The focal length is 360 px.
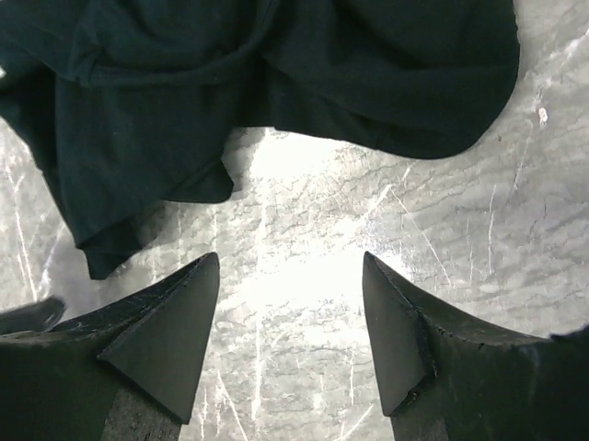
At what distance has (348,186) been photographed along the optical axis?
0.227 meters

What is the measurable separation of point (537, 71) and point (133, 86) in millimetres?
209

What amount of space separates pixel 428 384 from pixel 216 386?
282 mm

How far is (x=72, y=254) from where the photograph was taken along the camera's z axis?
349 millimetres

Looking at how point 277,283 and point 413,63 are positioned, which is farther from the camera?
point 277,283

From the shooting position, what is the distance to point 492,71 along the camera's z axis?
0.177 meters

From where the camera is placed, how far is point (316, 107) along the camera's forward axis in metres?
0.219

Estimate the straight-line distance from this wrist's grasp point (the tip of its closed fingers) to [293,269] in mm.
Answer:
107

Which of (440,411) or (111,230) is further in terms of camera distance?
(111,230)

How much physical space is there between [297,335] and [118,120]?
188mm

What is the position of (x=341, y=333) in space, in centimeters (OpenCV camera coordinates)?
(2.8, 7.9, 25.0)

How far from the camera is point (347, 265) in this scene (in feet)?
0.780

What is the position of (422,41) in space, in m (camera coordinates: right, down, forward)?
(0.061, -0.089, 0.180)

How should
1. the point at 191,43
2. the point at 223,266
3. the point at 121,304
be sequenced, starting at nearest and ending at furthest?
the point at 121,304 → the point at 191,43 → the point at 223,266

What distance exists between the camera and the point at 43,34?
202mm

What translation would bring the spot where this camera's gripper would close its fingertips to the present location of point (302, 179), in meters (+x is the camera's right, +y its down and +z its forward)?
(0.006, -0.044, 0.089)

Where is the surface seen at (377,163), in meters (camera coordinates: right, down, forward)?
(0.045, -0.033, 0.216)

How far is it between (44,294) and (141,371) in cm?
38.9

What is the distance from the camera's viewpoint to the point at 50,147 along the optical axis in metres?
0.254

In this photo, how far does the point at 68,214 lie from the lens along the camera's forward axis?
0.780 feet

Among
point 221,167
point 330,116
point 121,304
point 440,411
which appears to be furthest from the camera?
point 221,167

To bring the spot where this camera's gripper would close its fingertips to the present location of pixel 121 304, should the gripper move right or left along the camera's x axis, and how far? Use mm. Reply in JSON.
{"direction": "left", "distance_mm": 41}

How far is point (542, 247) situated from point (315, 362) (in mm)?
166

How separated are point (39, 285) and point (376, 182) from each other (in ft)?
1.239

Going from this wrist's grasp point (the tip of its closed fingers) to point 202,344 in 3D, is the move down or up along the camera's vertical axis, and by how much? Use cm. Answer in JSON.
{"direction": "down", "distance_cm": 2.5}

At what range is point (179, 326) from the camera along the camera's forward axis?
4.05 inches

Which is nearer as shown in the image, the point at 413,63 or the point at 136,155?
the point at 413,63
